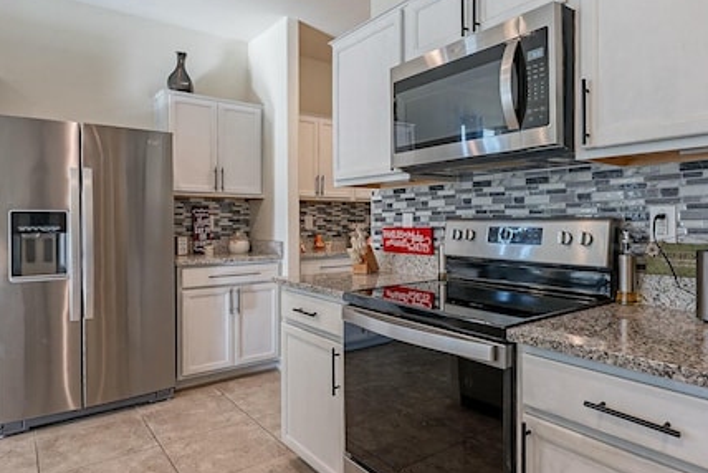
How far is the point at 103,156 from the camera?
2966 mm

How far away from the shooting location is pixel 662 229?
141 cm

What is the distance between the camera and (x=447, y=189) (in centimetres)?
223

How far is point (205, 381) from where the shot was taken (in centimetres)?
356

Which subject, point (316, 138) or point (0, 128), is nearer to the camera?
point (0, 128)

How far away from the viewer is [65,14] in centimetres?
348

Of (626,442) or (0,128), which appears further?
(0,128)

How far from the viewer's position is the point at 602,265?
4.93 feet

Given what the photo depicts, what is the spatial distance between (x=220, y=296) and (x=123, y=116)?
153cm

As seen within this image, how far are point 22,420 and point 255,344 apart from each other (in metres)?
1.38

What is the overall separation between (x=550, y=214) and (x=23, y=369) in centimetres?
286

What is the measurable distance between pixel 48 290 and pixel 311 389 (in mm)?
1742

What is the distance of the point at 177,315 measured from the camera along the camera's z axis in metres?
3.35

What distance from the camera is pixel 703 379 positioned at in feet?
2.68

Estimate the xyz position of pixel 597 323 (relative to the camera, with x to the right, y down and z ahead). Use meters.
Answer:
(0.63, 0.22, 1.20)

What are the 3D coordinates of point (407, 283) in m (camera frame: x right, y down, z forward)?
(0.24, 0.20, 2.06)

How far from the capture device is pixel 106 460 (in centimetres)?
248

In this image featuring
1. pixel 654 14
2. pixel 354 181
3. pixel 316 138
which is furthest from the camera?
pixel 316 138

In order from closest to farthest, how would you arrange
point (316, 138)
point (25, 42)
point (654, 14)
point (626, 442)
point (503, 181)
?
point (626, 442)
point (654, 14)
point (503, 181)
point (25, 42)
point (316, 138)

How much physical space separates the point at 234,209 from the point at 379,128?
7.44ft

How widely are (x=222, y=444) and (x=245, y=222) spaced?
79.0 inches

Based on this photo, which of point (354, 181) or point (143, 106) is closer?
point (354, 181)

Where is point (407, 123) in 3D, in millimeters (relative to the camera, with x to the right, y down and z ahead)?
(220, -452, 1898)
